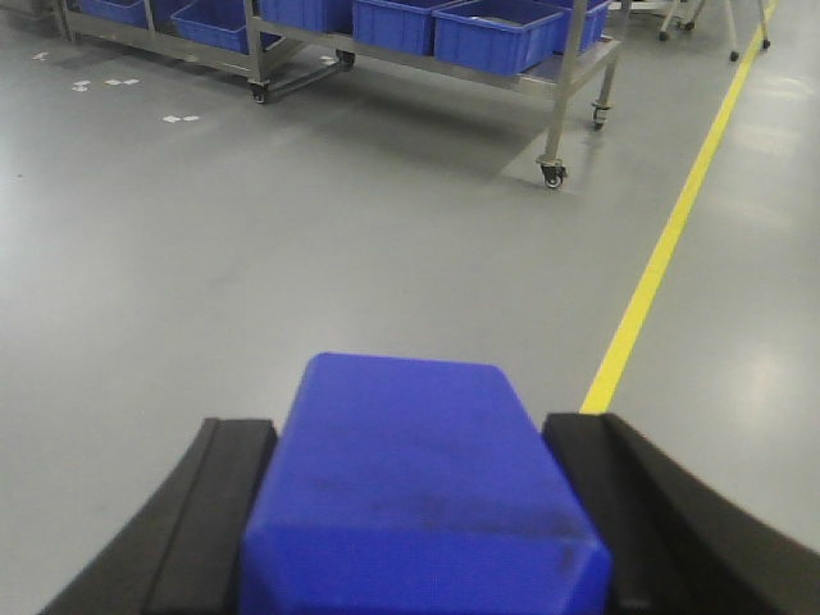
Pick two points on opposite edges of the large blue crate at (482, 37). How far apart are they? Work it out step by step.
Actual size: about 45.5 cm
Edges: (436, 37), (555, 37)
Size in pixels = 555 - 436 = 119 px
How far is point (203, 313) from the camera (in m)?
1.723
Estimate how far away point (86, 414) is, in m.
1.429
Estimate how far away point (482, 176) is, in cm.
245.4
